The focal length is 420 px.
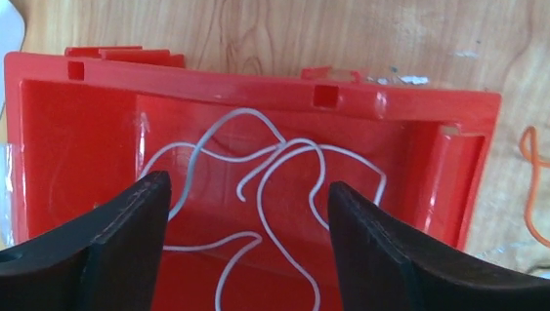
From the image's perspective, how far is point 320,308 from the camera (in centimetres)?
20.0

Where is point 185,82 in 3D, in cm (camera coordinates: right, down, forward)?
(-2.9, -2.4, 13.4)

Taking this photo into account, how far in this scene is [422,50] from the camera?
0.18 metres

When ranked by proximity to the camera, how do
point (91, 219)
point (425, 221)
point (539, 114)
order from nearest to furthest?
point (91, 219) → point (425, 221) → point (539, 114)

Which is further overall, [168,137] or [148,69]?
[168,137]

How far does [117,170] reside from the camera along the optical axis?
0.22 metres

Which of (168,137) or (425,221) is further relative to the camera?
(168,137)

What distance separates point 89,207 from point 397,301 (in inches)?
6.43

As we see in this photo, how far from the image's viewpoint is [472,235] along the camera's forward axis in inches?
7.86

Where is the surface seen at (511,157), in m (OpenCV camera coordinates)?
(0.101, 0.001, 0.187)

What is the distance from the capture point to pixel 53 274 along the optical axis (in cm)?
6.1

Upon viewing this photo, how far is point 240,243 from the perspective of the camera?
228mm

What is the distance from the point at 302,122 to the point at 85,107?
0.327ft

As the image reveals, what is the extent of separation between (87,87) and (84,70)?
0.04 metres

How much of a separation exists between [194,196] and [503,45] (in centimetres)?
16.3

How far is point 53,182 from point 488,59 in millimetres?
191

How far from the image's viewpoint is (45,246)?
80mm

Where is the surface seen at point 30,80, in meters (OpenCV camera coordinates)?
(-0.092, -0.028, 0.152)

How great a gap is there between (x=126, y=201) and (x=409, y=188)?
115 millimetres

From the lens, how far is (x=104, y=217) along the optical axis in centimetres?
9.8

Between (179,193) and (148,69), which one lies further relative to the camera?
(179,193)

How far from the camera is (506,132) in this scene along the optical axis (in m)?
0.18

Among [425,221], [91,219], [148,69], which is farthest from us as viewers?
[425,221]
